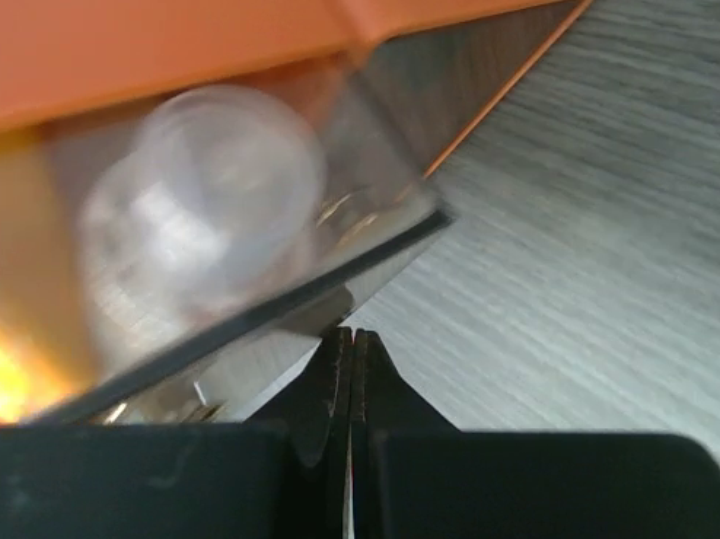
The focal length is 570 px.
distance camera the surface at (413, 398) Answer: 9.3 centimeters
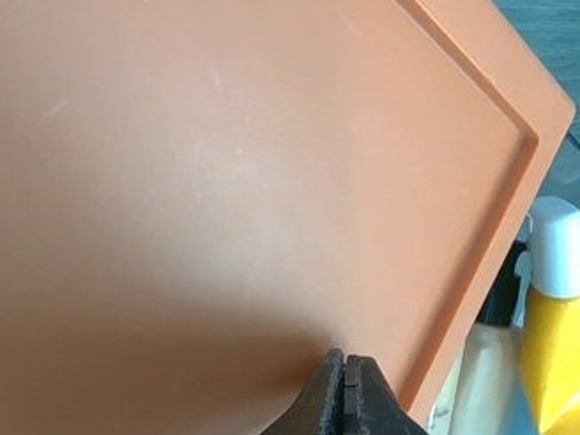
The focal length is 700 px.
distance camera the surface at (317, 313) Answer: 14.4 centimeters
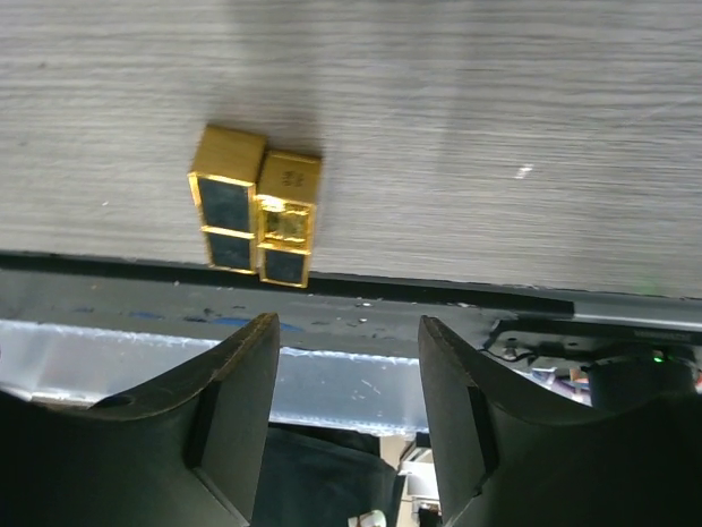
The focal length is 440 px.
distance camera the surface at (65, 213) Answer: 23.1 centimeters
